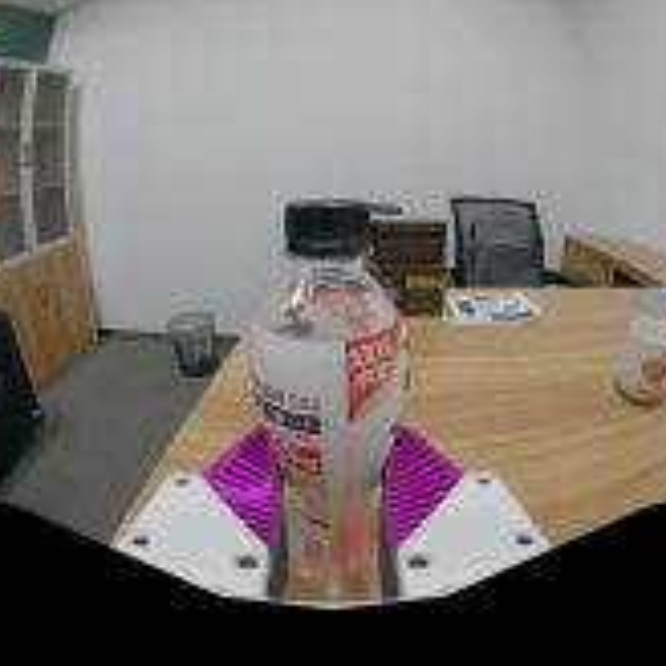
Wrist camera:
* **the point at (168, 464) depth value (metres):** 0.30
* **lens-to-point at (148, 278) distance (metres):** 1.93
* **nearer item, the point at (144, 538) vs the point at (233, 188):** point at (144, 538)
* **sensor-to-point at (50, 351) distance (metres):** 1.56
* **the point at (62, 233) observed depth (metres):** 1.63
* **the point at (432, 115) observed depth (metres):** 1.48
* **d(the point at (168, 464), the point at (144, 538)) (metres):** 0.27
